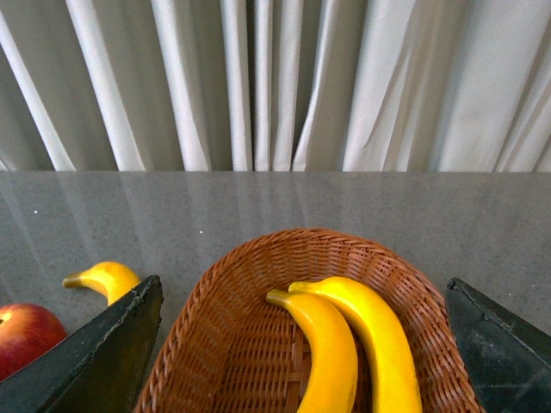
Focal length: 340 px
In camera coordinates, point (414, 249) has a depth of 18.6 inches.
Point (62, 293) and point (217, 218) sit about 9.0 inches from each other.
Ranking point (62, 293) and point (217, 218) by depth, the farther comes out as point (217, 218).
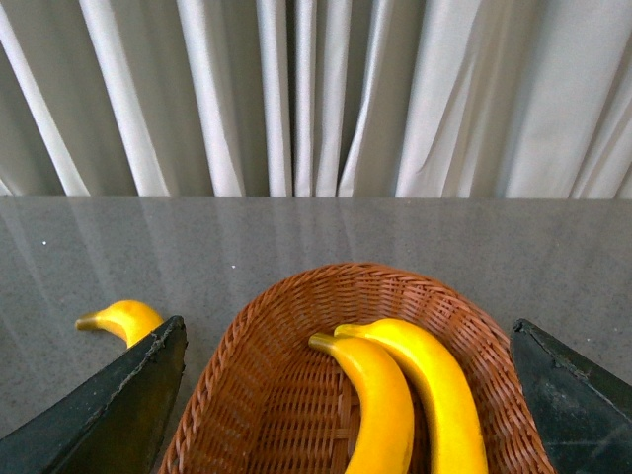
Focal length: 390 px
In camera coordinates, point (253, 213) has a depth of 24.9 inches.
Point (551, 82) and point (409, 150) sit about 8.4 inches from each other.
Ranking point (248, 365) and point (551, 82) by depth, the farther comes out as point (551, 82).
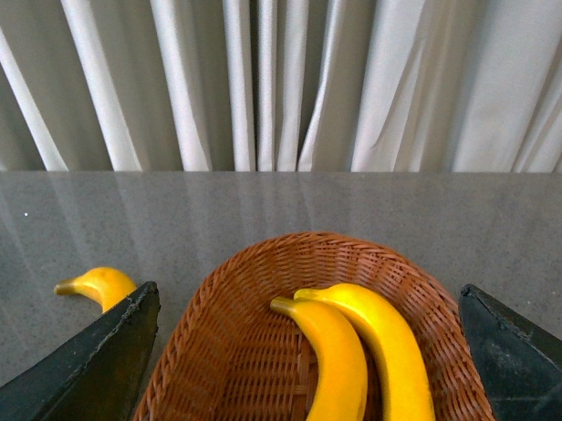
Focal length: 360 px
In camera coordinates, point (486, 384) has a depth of 3.5 inches.
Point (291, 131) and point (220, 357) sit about 16.1 inches from each other.
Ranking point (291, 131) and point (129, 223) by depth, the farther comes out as point (291, 131).
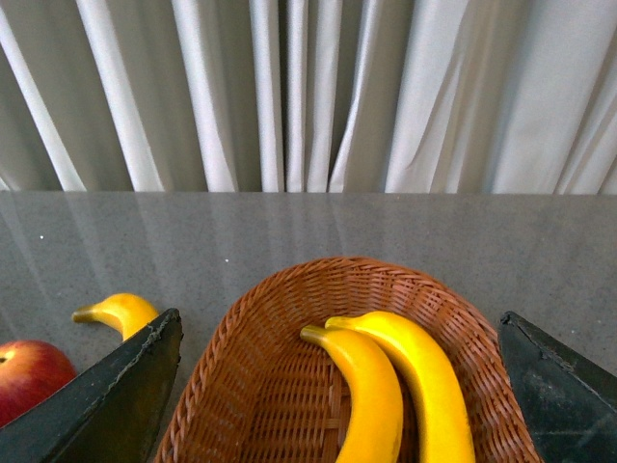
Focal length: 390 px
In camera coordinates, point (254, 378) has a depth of 13.1 inches.
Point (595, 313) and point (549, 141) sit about 11.7 inches from each other.
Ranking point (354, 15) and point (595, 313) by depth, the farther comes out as point (354, 15).
